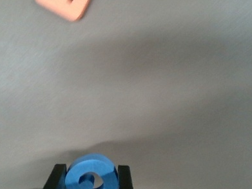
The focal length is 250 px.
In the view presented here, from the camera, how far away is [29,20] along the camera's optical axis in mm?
158

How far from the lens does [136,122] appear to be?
0.173m

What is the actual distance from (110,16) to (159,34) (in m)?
0.034

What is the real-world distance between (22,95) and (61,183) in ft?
0.212

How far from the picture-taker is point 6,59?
0.161m

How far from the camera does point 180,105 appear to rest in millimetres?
173

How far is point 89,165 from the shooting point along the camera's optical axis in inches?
5.99

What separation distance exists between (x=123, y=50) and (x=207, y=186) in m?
0.113

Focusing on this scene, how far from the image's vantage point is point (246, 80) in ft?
0.566

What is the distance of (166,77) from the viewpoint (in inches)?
6.65

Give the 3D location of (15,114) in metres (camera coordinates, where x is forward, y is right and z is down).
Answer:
(0.167, -0.077, 0.014)

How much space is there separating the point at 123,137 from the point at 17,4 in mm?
113

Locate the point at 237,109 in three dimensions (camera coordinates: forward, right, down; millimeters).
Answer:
(175, 75, 10)

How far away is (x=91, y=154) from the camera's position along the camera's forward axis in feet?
0.516

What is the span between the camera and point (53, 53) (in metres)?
0.162

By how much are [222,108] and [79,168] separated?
10.3cm

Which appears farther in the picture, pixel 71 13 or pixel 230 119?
pixel 230 119

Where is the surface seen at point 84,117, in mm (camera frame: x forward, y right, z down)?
(170, -28, 16)

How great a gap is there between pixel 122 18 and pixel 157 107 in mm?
63
